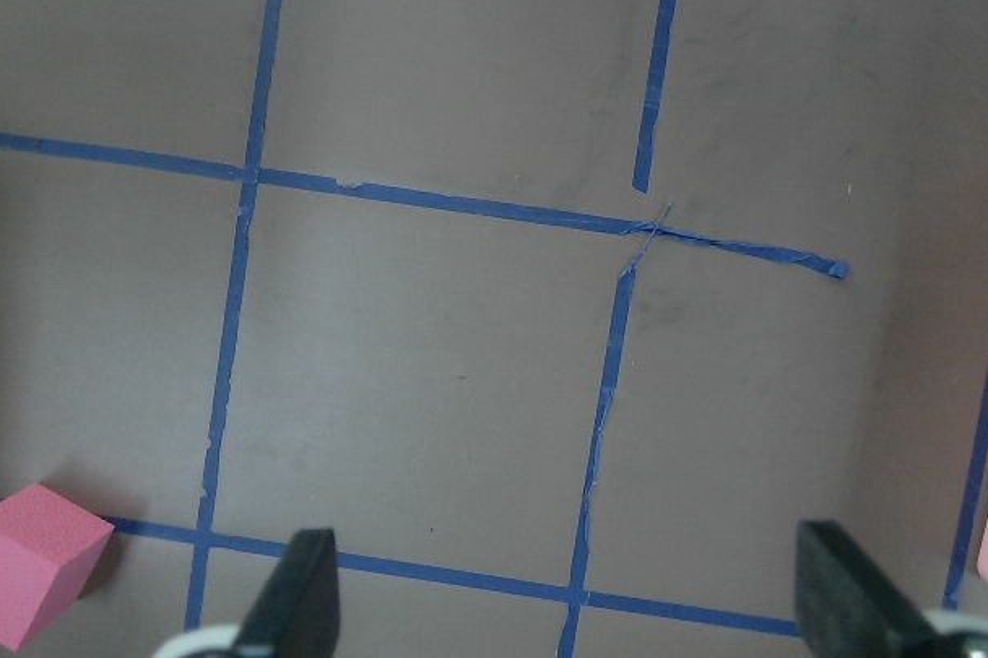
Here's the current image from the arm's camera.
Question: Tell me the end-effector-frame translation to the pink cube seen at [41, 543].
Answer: left by 28.6 centimeters, down by 13.0 centimeters, forward by 26.4 centimeters

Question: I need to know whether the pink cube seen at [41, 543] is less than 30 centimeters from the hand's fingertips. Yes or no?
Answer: no

